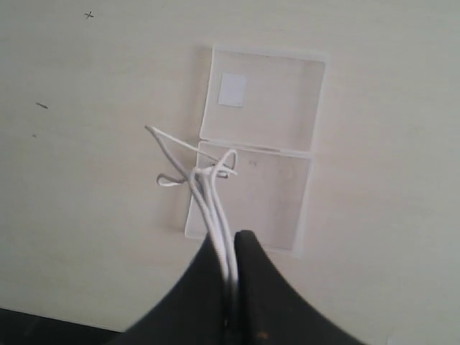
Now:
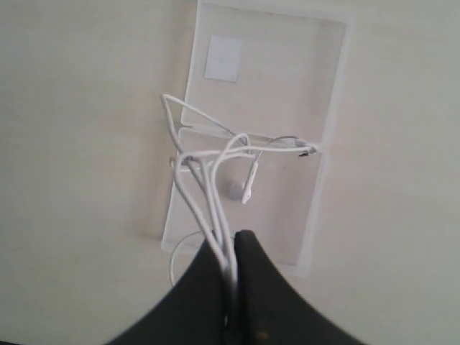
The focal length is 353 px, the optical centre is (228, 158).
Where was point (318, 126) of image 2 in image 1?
[305, 139]
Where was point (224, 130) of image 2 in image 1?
[233, 143]
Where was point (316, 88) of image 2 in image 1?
[303, 110]
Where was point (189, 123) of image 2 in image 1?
[206, 138]
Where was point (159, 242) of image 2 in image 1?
[183, 232]
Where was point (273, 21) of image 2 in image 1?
[269, 62]
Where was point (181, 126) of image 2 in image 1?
[200, 140]
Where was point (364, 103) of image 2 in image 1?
[340, 120]
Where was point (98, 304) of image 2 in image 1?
[132, 285]
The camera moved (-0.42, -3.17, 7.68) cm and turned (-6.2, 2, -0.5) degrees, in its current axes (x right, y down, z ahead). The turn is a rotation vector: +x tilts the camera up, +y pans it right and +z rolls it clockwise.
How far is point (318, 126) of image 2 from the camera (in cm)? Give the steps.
Same point in image 1: (305, 139)
Lens distortion: small
With the camera's turn undone = (305, 139) rotated by (6.2, -2, 0.5) degrees = (293, 101)
Disparity in x = 293 - 318 = -25 px
Pixels from centre = 293 - 228 = 65 px
Depth = (focal length * move right - pixels from centre * move ahead) / disparity = (353 * (-0.42) - 65 * 7.68) / (-25) = (-148.26 - 499.2) / (-25) = -647.46 / (-25) = 25.9 cm
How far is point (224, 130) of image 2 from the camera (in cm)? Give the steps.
Same point in image 1: (233, 143)
Lens distortion: small
With the camera's turn undone = (233, 143) rotated by (6.2, -2, 0.5) degrees = (221, 104)
Disparity in y = 104 - 130 = -26 px
Pixels from centre = 104 - 158 = -54 px
Depth = (focal length * move down - pixels from centre * move ahead) / disparity = (353 * (-3.17) - (-54) * 7.68) / (-26) = (-1119.01 - (-414.72)) / (-26) = -704.29 / (-26) = 27.1 cm
